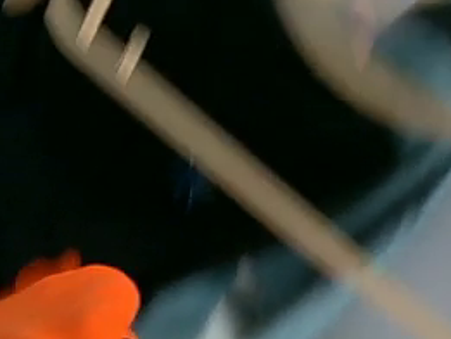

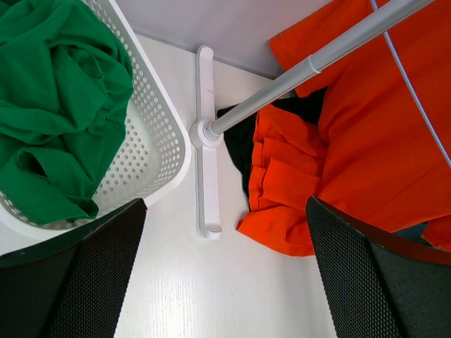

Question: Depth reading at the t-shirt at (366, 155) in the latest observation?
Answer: Estimated at 49.1 centimeters.

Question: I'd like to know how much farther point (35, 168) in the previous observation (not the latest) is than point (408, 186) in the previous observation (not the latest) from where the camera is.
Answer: 9.6 centimeters.

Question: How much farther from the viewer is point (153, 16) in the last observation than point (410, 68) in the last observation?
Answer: Just about 7.3 centimeters.

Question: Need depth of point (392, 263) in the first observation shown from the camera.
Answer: It's roughly 74.6 centimeters from the lens.

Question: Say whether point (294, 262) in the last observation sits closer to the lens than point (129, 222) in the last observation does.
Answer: no

